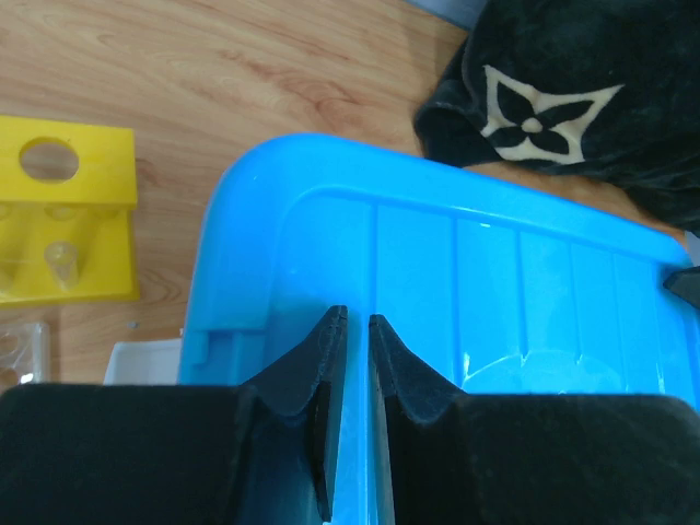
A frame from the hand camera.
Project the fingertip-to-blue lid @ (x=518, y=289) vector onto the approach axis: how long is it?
Depth-wise, along the approach, the blue lid @ (x=518, y=289) lies in front of the fingers by 4.0 centimeters.
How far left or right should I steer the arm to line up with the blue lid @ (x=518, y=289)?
In the left-right direction, the blue lid @ (x=518, y=289) is displaced from the claw by 7.6 centimeters to the right.
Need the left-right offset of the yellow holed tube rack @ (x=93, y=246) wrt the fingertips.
The lateral offset of the yellow holed tube rack @ (x=93, y=246) from the gripper fingertips is 16.3 centimeters to the left.
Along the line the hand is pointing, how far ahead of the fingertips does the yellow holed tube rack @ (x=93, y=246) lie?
To be level with the yellow holed tube rack @ (x=93, y=246), the gripper must still advance 9.1 centimeters.
